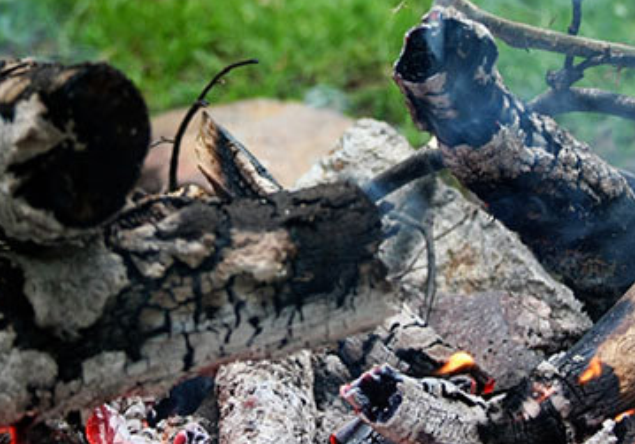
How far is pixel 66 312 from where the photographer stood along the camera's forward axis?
172 centimetres

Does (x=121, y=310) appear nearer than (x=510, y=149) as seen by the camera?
Yes

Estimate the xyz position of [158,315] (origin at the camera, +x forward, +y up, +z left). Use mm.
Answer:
(1760, -149, 254)

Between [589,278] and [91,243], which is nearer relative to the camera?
[91,243]

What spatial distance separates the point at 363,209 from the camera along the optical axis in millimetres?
1853

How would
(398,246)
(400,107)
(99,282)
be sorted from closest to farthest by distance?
(99,282), (398,246), (400,107)

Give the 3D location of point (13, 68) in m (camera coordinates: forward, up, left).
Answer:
(1.75, 0.25, 0.49)

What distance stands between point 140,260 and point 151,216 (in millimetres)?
90

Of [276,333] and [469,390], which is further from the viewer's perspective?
[469,390]

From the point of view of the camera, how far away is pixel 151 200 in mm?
1830

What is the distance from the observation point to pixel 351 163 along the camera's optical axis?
10.3 feet

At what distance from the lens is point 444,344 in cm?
249

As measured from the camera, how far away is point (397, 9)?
2.22m

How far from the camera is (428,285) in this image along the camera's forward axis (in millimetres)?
2633

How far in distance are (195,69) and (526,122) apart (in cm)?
283

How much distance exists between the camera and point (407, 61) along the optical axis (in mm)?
1977

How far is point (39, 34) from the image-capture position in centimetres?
500

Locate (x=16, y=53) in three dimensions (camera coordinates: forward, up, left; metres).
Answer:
(4.90, 0.75, 1.35)

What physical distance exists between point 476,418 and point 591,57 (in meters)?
0.79

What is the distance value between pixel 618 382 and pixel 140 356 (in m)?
1.01

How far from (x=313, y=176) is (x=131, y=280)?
4.83 ft

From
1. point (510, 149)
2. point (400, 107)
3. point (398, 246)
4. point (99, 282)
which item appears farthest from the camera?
point (400, 107)

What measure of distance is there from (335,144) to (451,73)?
1.55m
